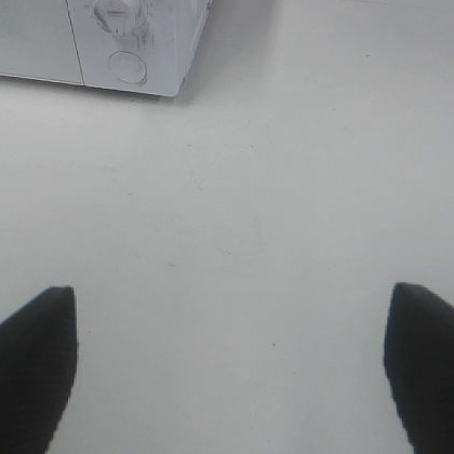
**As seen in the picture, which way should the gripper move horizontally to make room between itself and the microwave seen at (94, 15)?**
right

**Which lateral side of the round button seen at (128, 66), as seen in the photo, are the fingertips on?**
right

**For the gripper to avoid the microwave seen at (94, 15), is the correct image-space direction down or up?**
down

